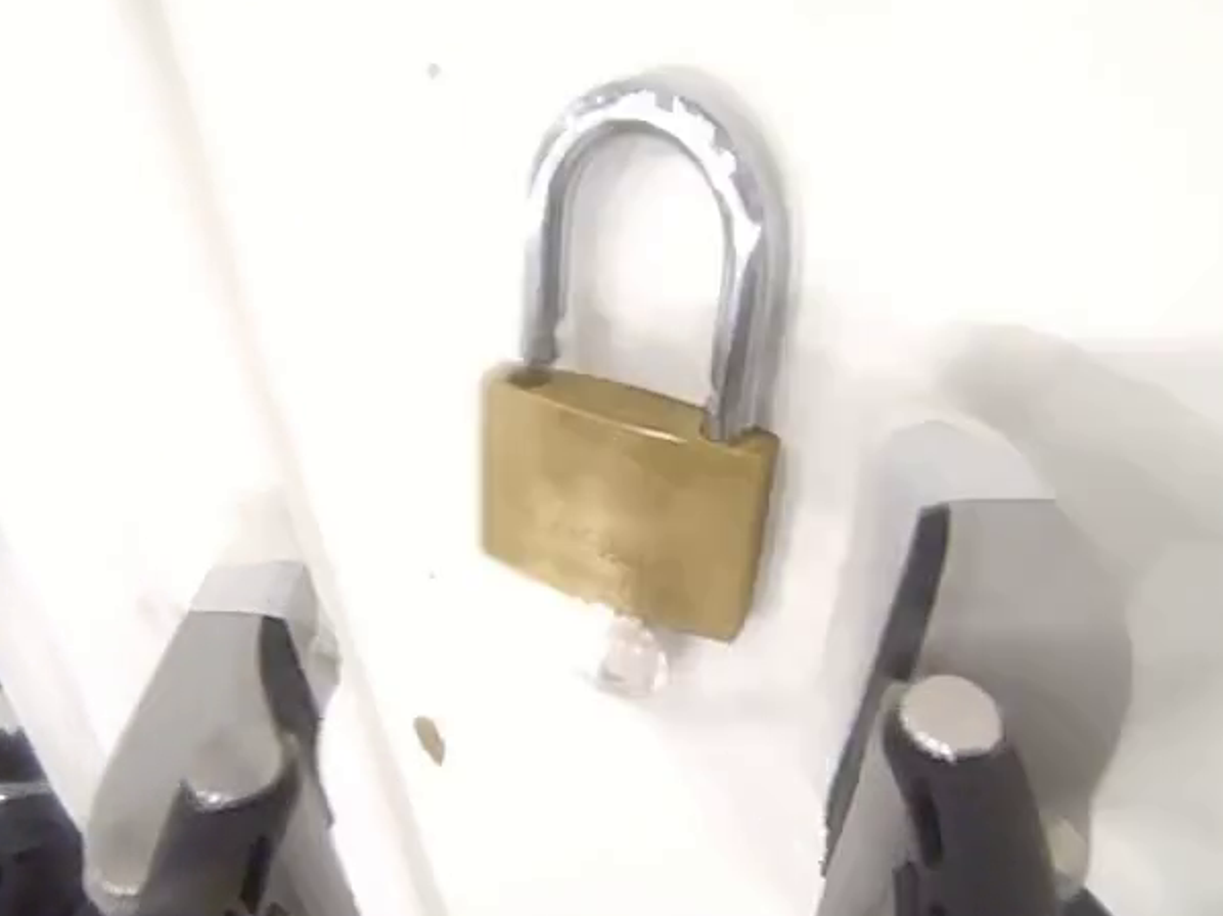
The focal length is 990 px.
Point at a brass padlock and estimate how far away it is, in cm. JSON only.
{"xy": [624, 497], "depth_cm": 14.1}
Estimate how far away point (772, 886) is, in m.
0.176
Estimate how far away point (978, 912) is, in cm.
7.0
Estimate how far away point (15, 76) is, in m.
0.223
